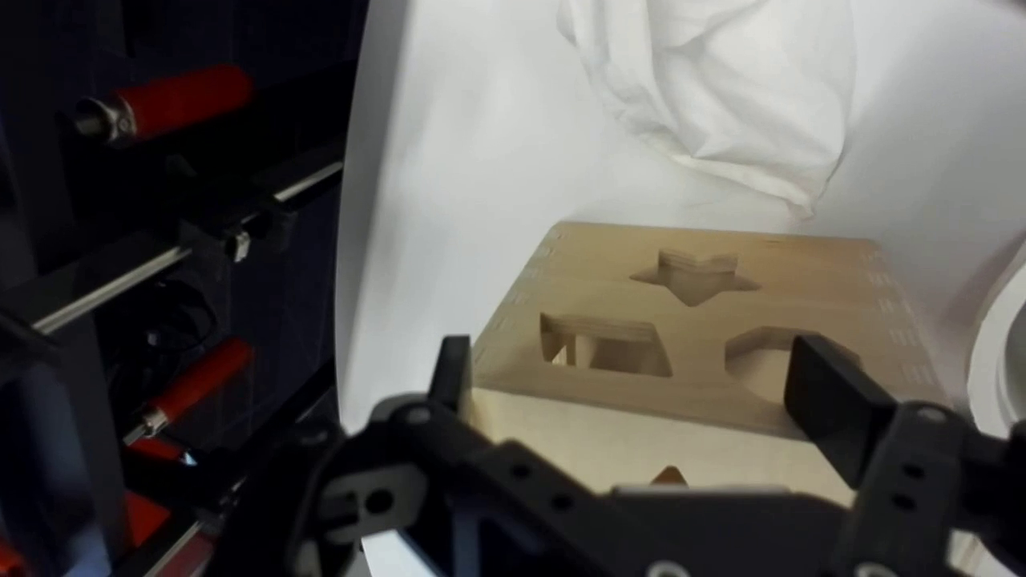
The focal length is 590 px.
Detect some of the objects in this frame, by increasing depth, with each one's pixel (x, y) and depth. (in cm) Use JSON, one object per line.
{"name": "wooden shape sorter box", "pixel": [696, 325], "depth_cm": 19.3}
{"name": "white cloth", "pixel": [756, 94], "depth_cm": 21.0}

